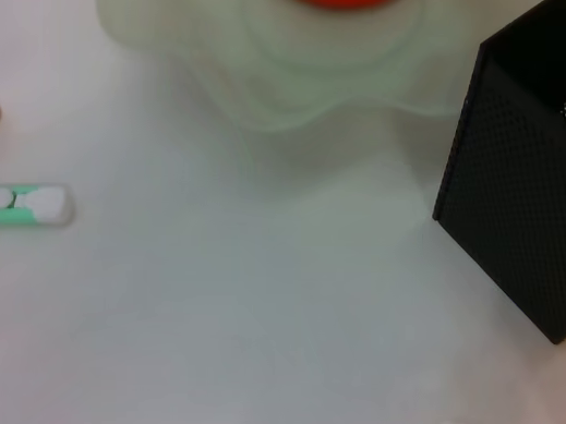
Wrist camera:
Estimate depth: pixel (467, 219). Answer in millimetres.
About 251 millimetres

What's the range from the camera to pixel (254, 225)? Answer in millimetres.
About 284 millimetres

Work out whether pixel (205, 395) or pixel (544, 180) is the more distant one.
Pixel (205, 395)

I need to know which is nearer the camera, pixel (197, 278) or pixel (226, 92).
Pixel (197, 278)

